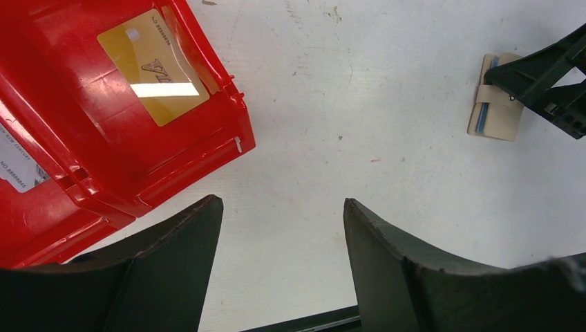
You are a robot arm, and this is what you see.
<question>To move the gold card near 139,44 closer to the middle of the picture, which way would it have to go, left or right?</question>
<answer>Right.</answer>
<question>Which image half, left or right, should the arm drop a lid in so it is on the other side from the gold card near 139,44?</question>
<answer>Right.</answer>
